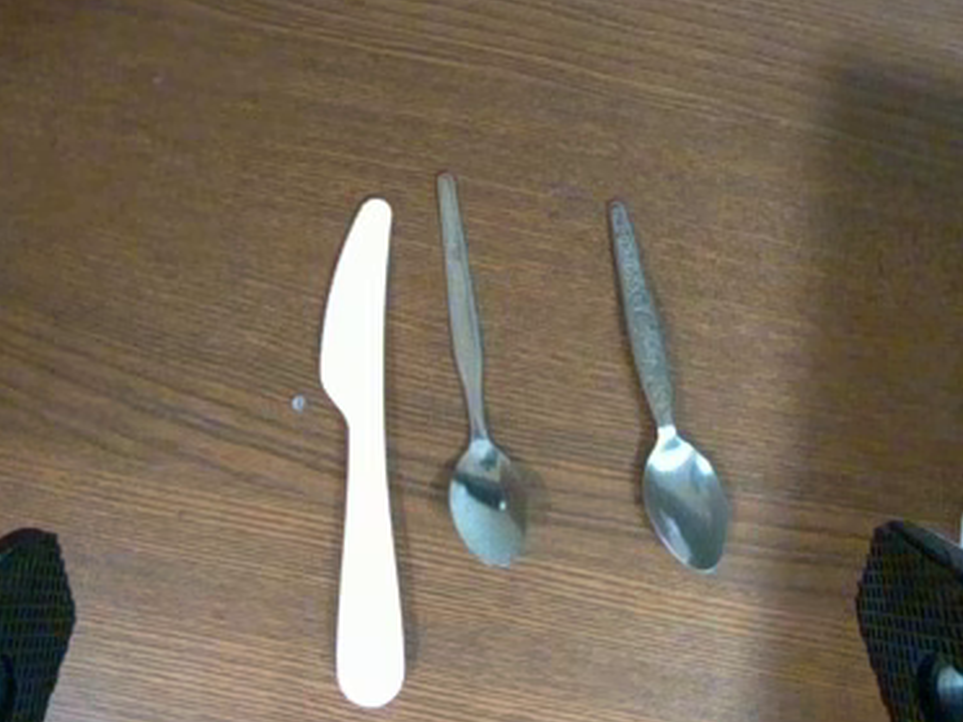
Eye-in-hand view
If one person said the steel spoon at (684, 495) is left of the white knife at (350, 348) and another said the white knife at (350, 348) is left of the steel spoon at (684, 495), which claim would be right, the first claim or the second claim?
the second claim

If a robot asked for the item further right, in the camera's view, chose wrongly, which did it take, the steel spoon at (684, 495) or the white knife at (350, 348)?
the white knife

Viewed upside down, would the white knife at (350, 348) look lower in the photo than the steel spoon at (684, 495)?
yes

